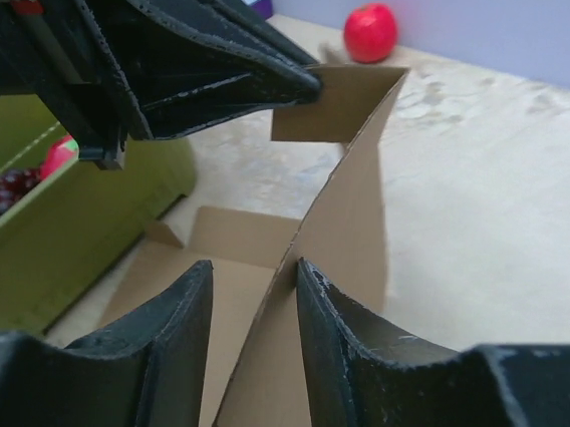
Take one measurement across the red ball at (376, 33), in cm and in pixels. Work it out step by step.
True span ≈ 7.5 cm
Opposite edges: (343, 33), (397, 33)
Span in pixels = 397 - 343 = 54 px
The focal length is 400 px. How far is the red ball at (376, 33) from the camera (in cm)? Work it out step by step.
Depth = focal length * true span / span in pixels = 400 * 7.5 / 54 = 55.6 cm
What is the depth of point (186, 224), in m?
0.499
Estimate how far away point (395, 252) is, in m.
0.408
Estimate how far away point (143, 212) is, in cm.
46.8
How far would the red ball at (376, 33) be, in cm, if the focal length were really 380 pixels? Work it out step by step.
Depth = focal length * true span / span in pixels = 380 * 7.5 / 54 = 52.8 cm
